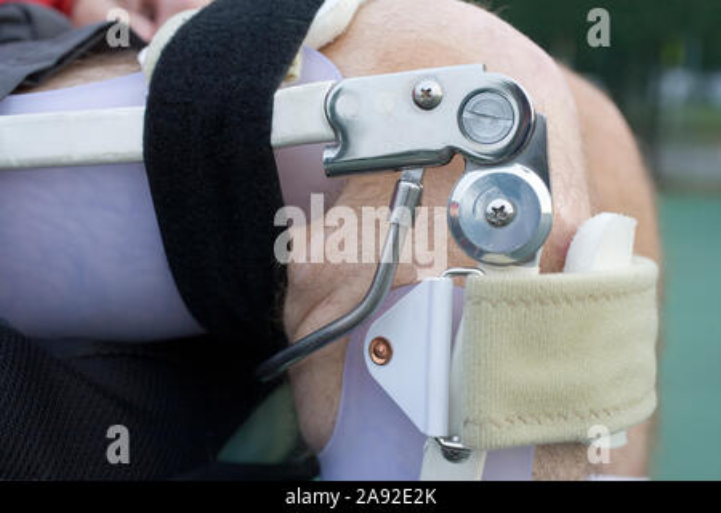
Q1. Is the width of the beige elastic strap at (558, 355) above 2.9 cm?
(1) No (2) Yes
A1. (2) Yes

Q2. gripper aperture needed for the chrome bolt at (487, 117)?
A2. 1.8 cm.

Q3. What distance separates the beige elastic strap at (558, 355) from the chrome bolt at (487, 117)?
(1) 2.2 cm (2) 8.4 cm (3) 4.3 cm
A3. (2) 8.4 cm

